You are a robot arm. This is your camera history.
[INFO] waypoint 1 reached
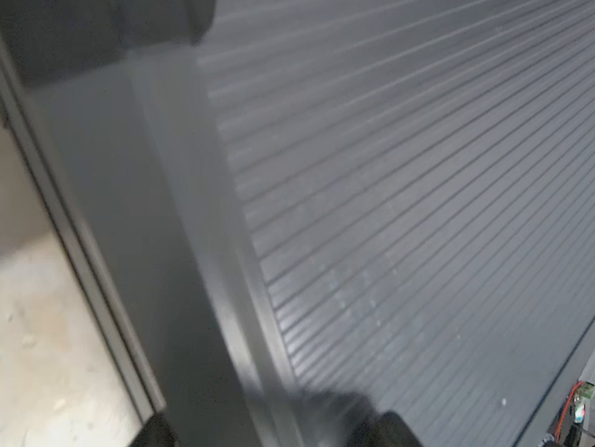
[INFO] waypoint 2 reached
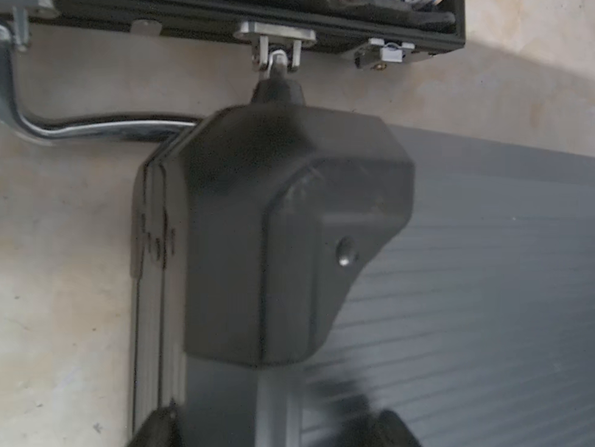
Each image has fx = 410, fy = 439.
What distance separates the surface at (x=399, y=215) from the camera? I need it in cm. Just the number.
8.2

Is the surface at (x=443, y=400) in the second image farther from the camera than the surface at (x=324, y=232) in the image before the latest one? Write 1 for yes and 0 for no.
1

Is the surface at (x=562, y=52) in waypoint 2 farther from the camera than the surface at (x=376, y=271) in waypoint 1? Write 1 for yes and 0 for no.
1

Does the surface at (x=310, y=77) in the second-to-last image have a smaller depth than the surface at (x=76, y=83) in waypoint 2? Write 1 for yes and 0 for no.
1

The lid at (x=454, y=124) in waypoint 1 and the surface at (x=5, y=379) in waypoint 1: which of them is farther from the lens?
surface at (x=5, y=379) in waypoint 1

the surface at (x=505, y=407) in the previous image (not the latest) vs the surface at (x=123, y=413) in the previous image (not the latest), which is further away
surface at (x=123, y=413) in the previous image (not the latest)

